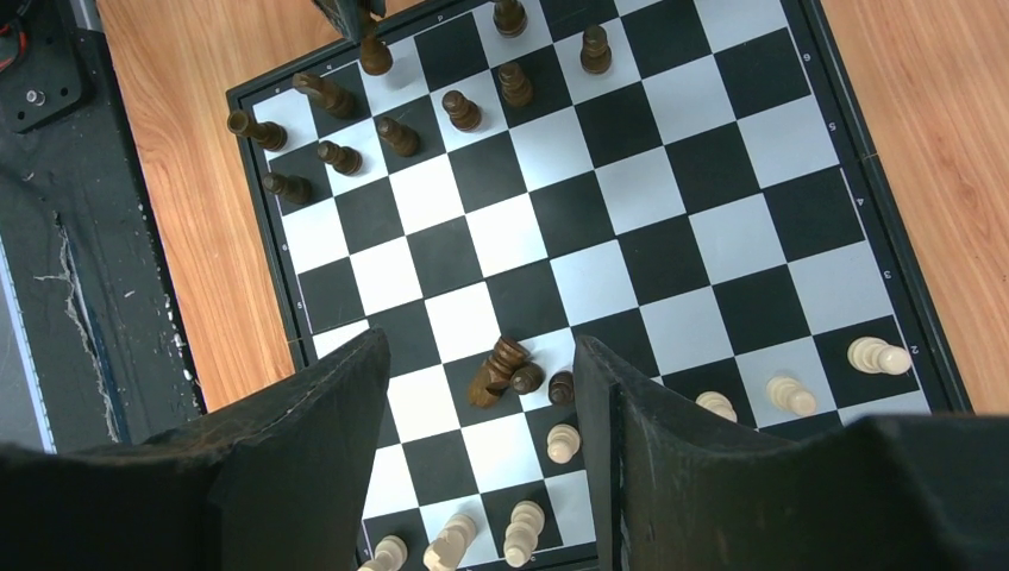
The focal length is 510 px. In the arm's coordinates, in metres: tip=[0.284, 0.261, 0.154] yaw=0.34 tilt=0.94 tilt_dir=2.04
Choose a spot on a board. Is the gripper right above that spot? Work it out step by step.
Board: at (657, 214)
Where the gripper would land: (530, 329)
Gap right in the image ≈ 0.064 m
Gap up in the image ≈ 0.057 m
Image right, in the arm's axes = (cos(yaw), sin(yaw)) = (cos(0.34), sin(0.34)) = (0.943, 0.333)
Image up, in the arm's axes = (-sin(yaw), cos(yaw)) = (-0.333, 0.943)
Move = gap right · image right + gap up · image up = 0.064 · (0.943, 0.333) + 0.057 · (-0.333, 0.943) = (0.041, 0.075) m
Goal = tip + move = (0.284, 0.261) + (0.041, 0.075) = (0.325, 0.336) m
Length of the move = √(0.041² + 0.075²) = 0.085 m
Lined up (within 0.02 m)? 0.085 ≥ 0.02, so no
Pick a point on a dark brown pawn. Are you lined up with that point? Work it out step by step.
Dark brown pawn: at (268, 133)
Where the gripper would land: (530, 329)
Gap right in the image ≈ -0.149 m
Gap up in the image ≈ 0.111 m
Image right, in the arm's axes = (cos(yaw), sin(yaw)) = (cos(0.34), sin(0.34)) = (0.943, 0.333)
Image up, in the arm's axes = (-sin(yaw), cos(yaw)) = (-0.333, 0.943)
Move = gap right · image right + gap up · image up = -0.149 · (0.943, 0.333) + 0.111 · (-0.333, 0.943) = (-0.177, 0.055) m
Goal = tip + move = (0.284, 0.261) + (-0.177, 0.055) = (0.107, 0.316) m
Length of the move = √((-0.177)² + 0.055²) = 0.185 m
Lined up (within 0.02 m)? 0.185 ≥ 0.02, so no
